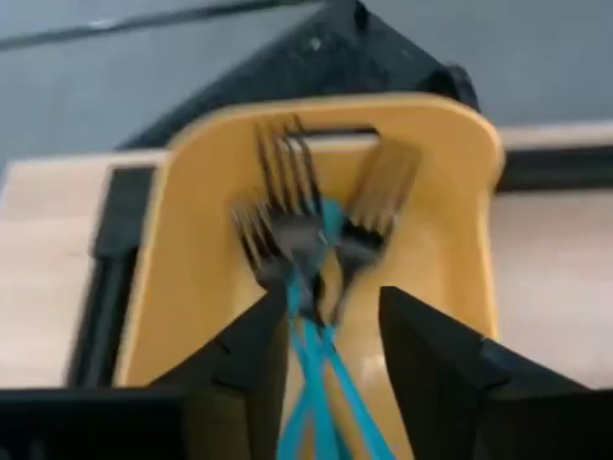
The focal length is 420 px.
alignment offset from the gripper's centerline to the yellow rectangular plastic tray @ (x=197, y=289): left by 60 millimeters; down by 41 millimeters
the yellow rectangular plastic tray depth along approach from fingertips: 87 millimeters
